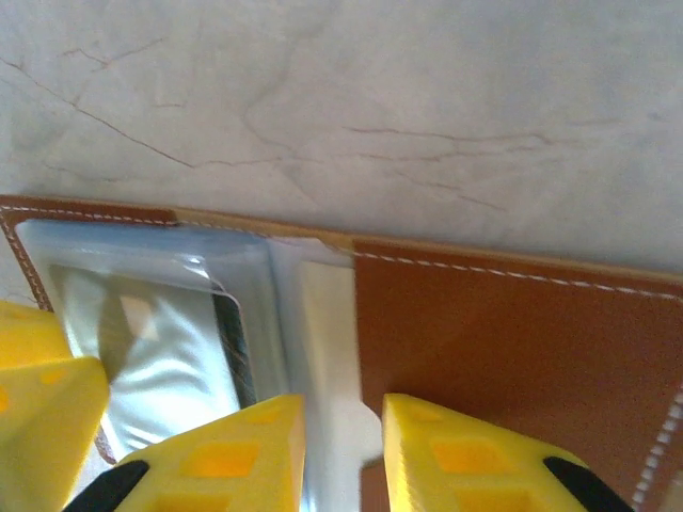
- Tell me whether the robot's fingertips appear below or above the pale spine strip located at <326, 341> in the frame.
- Below.
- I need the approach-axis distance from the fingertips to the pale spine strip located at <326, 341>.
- About 0.7 centimetres.
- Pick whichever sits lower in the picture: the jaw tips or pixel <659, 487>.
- Pixel <659, 487>.
